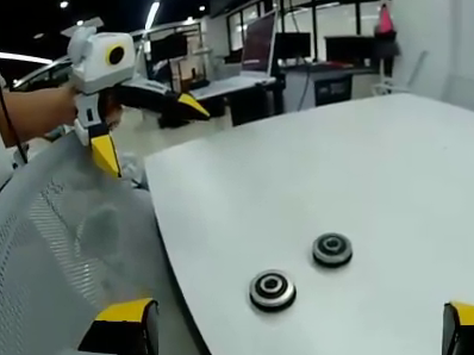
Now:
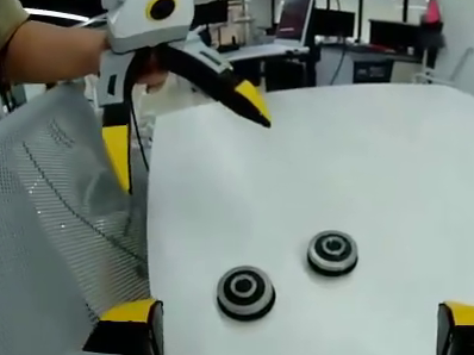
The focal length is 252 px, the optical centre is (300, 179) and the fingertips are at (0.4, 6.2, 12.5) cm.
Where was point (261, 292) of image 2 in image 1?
[285, 288]
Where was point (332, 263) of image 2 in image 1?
[333, 257]
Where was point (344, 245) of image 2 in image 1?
[340, 243]
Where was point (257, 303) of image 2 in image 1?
[283, 296]
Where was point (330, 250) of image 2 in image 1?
[330, 247]
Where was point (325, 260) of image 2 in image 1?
[327, 255]
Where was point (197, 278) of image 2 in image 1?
[225, 285]
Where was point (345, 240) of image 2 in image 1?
[341, 238]
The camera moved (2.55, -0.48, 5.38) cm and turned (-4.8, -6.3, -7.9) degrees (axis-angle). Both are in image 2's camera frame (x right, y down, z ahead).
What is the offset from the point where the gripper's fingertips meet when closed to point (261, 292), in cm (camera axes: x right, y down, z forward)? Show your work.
Match in image 1: (285, 288)
Lens distortion: significant, but it mostly cancels in the depth
Corrected for the turn = (285, 288) rotated by (4.8, 6.3, 7.9) degrees = (300, 262)
Shift in x = 300 − 261 = 39 px
Pixels from centre = 300 − 300 = 0 px
Depth = (focal length × move right − pixels from centre × move ahead) / shift = (252 × 2.55 − 0 × 5.38) / 39 = (642.6 − 0) / 39 = 642.6 / 39 = 16.5 cm
Right of the camera ≈ -2.8 cm
Down from the camera ≈ 8.0 cm
From the fingertips = (right, down, depth) − fingertips = (-2.8, 8.0, 16.5) − (0.4, 6.2, 12.5) = (-3.2, 1.8, 4.0) cm
Is that point where the fingertips would close? no
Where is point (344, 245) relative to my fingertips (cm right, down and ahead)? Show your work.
Match in image 1: (340, 243)
Lens distortion: small
Corrected for the turn = (340, 243) rotated by (4.8, 6.3, 7.9) degrees = (360, 229)
Shift in x = 360 − 344 = 16 px
Pixels from centre = 360 − 300 = 60 px
Depth = (focal length × move right − pixels from centre × move ahead) / shift = (252 × 2.55 − 60 × 5.38) / 16 = (642.6 − 322.8) / 16 = 319.8 / 16 = 20.0 cm
Right of the camera ≈ 3.6 cm
Down from the camera ≈ 5.5 cm
From the fingertips = (right, down, depth) − fingertips = (3.6, 5.5, 20.0) − (0.4, 6.2, 12.5) = (3.2, -0.7, 7.5) cm
Is that point where the fingertips would close? no
